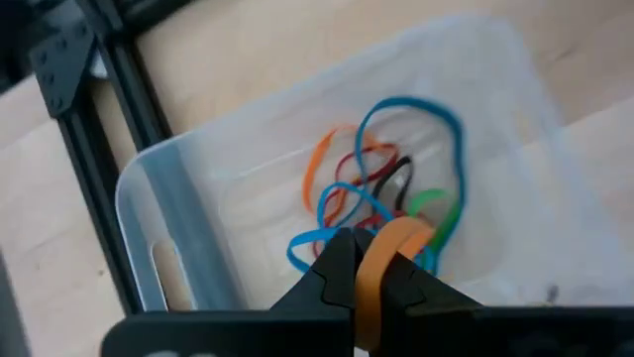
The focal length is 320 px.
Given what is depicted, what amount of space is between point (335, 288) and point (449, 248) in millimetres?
166

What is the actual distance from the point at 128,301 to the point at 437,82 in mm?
272

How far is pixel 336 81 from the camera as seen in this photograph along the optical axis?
23.0cm

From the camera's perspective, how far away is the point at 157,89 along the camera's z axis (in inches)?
10.17

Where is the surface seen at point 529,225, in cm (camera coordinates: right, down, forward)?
(13.2, 2.7, 20.0)

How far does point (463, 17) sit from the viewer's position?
0.710 feet

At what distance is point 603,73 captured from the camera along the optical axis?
0.198 meters

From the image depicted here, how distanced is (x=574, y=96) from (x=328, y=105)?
157 millimetres

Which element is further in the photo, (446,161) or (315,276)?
(446,161)

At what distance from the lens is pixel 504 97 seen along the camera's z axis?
20.8cm

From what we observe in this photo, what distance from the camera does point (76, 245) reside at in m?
0.264

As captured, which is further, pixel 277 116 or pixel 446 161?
pixel 277 116

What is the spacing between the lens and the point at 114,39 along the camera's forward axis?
24.3cm

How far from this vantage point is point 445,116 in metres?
0.213

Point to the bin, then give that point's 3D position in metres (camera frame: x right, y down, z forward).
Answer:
[199, 223], at (-0.088, 0.031, 0.236)

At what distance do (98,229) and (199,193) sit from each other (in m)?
0.080

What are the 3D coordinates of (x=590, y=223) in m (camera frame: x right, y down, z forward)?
(0.166, 0.025, 0.194)

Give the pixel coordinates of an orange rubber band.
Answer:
(381, 262)

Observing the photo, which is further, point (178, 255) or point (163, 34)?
point (163, 34)
